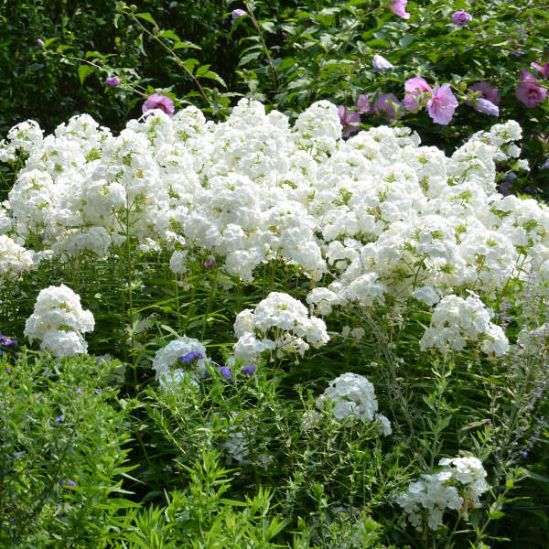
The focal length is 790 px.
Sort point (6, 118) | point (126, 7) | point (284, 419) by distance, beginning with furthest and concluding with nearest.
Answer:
point (6, 118)
point (126, 7)
point (284, 419)

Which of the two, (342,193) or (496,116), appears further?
(496,116)

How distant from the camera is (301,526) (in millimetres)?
2105

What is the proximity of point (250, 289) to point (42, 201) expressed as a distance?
109 centimetres

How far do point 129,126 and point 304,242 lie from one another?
168cm

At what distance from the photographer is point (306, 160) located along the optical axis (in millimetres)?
4074

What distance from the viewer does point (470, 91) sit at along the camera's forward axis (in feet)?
18.8

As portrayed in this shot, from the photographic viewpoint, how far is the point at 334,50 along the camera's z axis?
6.16m

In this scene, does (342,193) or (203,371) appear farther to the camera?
(342,193)

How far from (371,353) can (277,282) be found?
32.7 inches

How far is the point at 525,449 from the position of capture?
304 cm

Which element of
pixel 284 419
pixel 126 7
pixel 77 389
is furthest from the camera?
pixel 126 7

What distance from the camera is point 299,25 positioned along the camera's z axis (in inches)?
270

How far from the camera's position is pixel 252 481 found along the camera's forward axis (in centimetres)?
279

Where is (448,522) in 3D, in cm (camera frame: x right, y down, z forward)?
(66, 93, 300)

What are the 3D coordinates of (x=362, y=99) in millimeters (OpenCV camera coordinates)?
(649, -1288, 5832)

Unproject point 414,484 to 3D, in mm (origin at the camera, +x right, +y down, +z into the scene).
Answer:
(451, 679, 2566)

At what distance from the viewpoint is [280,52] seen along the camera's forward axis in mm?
8523

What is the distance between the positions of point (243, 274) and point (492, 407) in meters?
1.03

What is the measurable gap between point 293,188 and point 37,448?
2121mm

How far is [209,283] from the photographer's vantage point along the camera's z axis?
365 centimetres

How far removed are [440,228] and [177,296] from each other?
124cm

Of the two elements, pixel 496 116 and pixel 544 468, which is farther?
pixel 496 116
